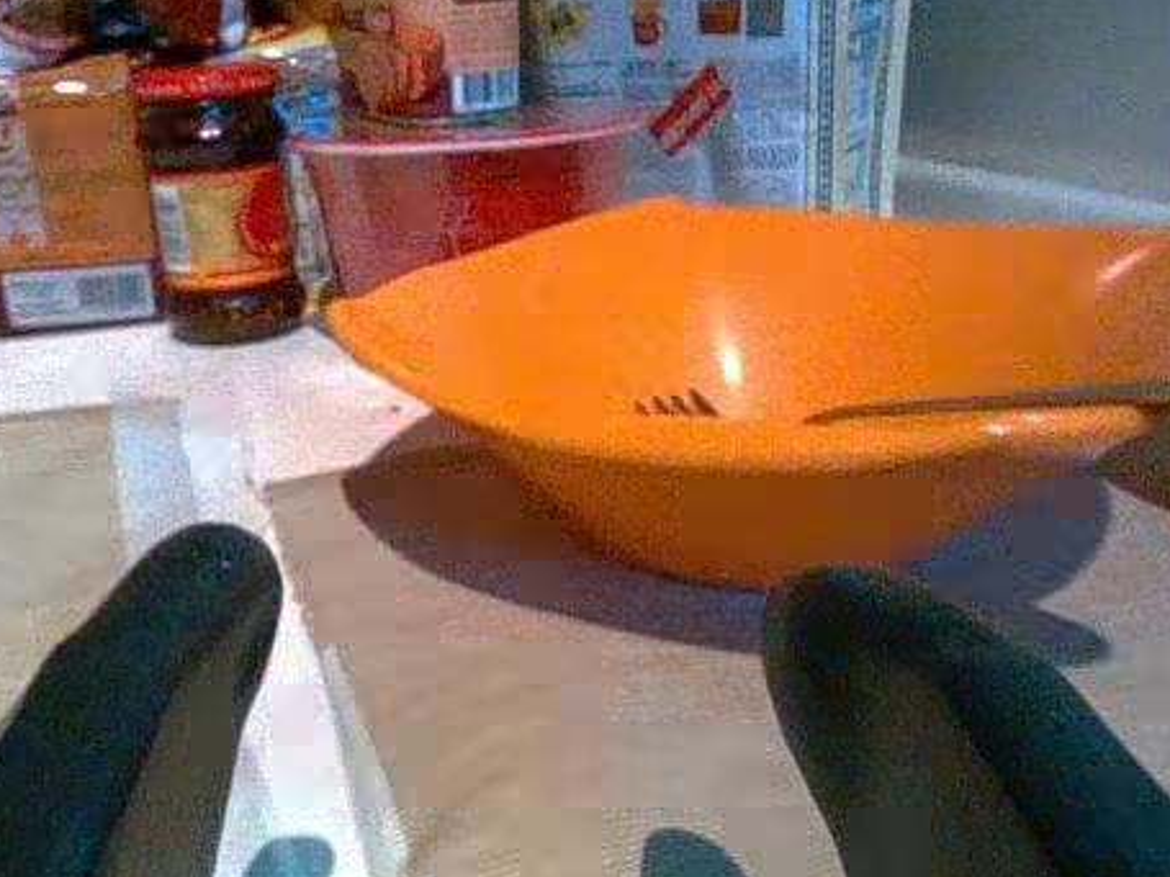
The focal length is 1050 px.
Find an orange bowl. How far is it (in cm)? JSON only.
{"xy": [798, 379], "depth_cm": 30.3}
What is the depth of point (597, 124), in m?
0.349
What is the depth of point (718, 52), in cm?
41.5
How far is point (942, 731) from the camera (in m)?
0.074
